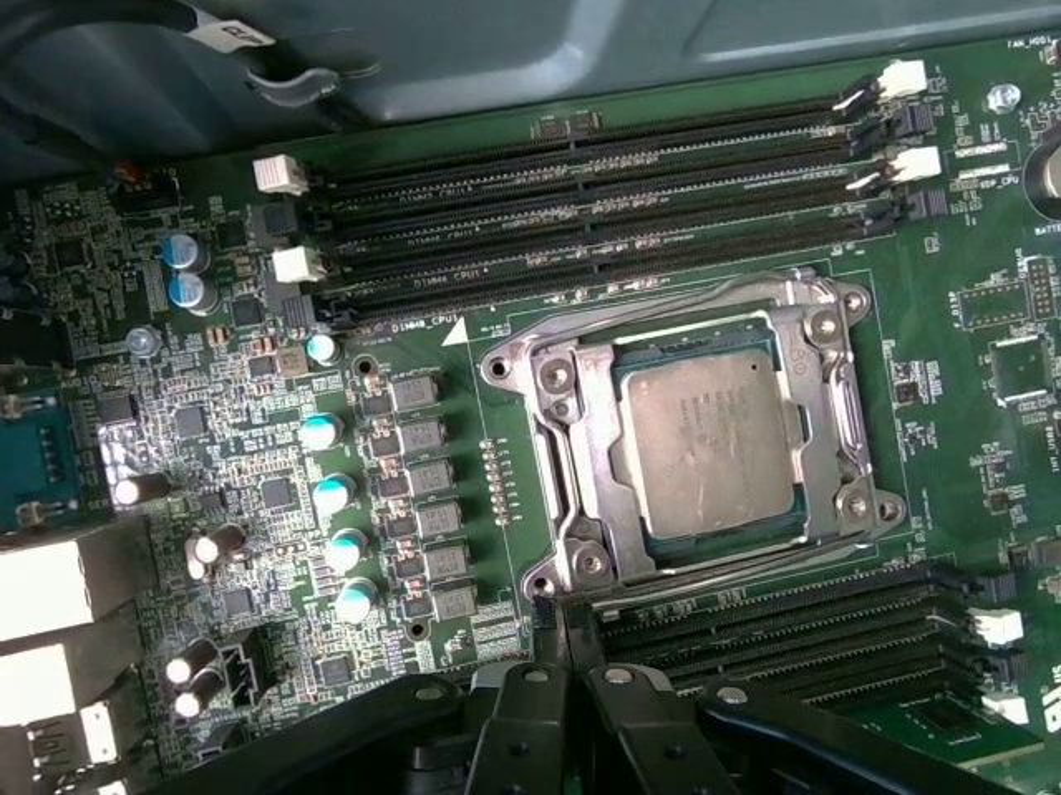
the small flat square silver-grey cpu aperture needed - 1.6 in
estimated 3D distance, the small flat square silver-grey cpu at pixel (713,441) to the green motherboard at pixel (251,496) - 4.5 in
